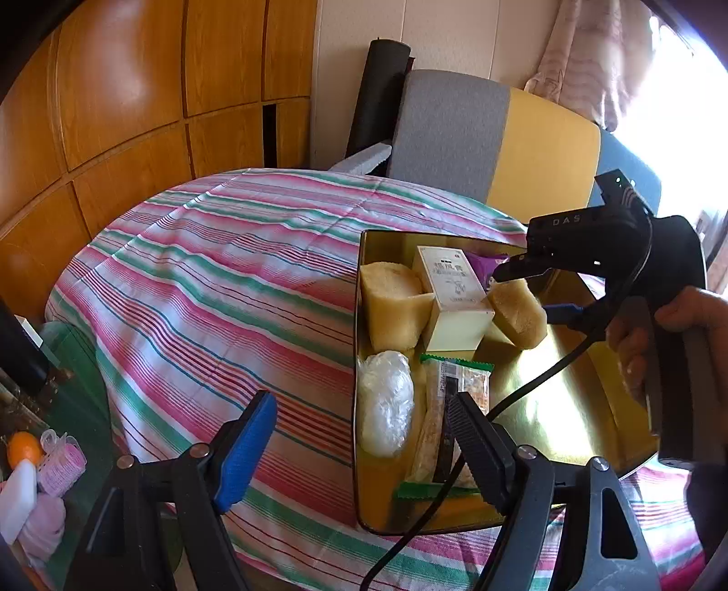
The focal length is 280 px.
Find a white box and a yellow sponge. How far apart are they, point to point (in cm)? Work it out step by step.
White box: pixel (452, 295), depth ≈ 21.9 cm
Yellow sponge: pixel (393, 309), depth ≈ 20.9 cm
Offset across the image ≈ 5.2 cm
Depth offset = 21.9 - 20.9 = 1.0 cm
Distance = sqrt(offset across the image^2 + depth offset^2) = sqrt(5.2^2 + 1.0^2) = 5.3 cm
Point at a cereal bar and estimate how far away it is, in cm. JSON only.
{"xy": [431, 424], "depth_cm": 16.5}
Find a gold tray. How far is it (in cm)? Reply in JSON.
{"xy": [568, 418], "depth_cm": 19.5}
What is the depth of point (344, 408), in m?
0.202
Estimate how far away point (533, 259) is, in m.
0.180
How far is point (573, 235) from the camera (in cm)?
13.4
